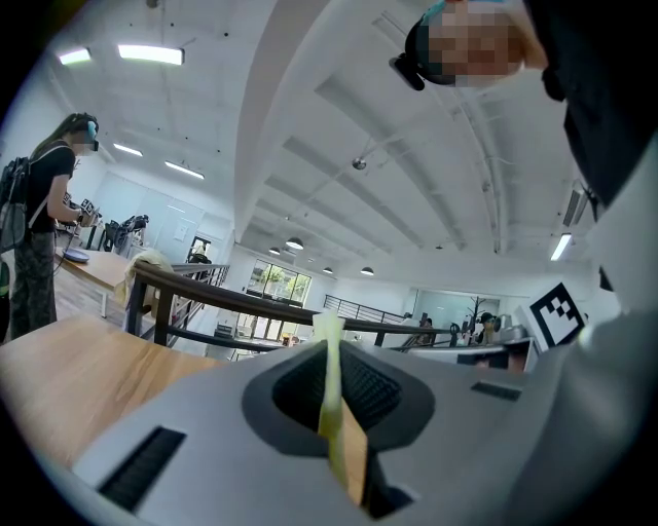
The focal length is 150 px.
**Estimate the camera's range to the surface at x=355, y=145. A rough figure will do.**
Roughly 240 centimetres.

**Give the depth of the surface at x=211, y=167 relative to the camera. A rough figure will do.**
Roughly 349 centimetres.

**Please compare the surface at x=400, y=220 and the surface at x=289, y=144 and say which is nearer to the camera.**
The surface at x=289, y=144.

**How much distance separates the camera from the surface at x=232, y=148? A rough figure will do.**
Roughly 291 centimetres.

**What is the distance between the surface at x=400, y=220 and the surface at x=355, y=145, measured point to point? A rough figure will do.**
Roughly 269 centimetres.

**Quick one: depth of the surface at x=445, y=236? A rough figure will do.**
Roughly 413 centimetres.

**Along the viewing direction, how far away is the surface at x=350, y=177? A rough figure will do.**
Roughly 331 centimetres.

